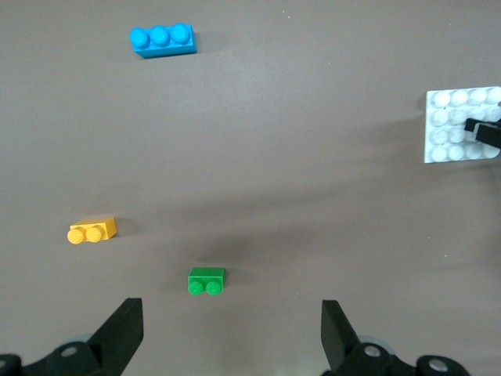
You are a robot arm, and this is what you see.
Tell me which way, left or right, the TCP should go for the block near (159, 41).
Pretty sure it's left.
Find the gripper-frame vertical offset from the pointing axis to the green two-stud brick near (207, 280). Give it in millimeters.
You'd move 130 millimeters down.
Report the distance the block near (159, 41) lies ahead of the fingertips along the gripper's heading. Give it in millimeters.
About 318 millimeters along the axis.
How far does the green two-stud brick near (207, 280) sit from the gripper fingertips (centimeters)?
40.1 centimeters in a straight line.
